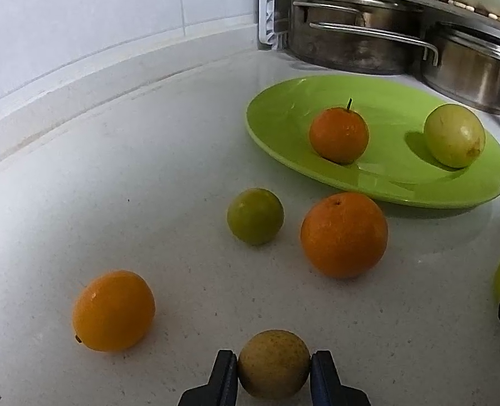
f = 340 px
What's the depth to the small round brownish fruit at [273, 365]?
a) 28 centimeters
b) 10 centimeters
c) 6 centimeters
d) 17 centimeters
b
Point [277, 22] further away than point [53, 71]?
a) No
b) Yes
b
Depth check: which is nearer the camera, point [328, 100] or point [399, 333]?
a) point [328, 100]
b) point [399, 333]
b
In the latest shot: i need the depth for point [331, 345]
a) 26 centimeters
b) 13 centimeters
b
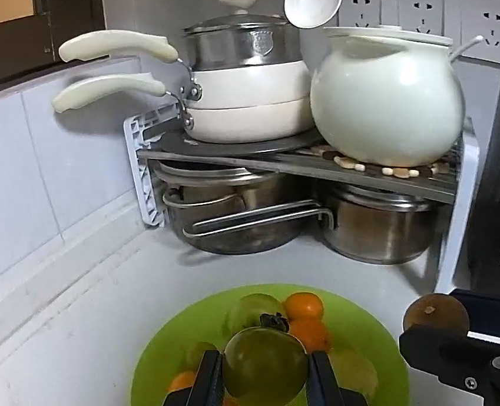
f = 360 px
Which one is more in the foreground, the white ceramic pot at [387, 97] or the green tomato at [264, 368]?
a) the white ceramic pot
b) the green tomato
b
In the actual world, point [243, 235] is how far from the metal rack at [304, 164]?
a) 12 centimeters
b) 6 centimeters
a
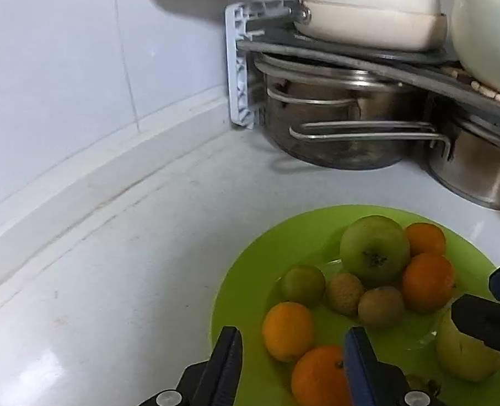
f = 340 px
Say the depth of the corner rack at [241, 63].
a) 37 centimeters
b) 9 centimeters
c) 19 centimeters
a
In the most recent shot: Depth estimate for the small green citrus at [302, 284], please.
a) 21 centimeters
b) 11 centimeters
a
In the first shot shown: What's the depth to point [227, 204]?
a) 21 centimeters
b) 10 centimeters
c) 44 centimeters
a
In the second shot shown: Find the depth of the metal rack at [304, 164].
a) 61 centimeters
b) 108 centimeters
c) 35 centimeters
c
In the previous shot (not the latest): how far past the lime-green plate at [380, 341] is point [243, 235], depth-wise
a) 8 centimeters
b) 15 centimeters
b
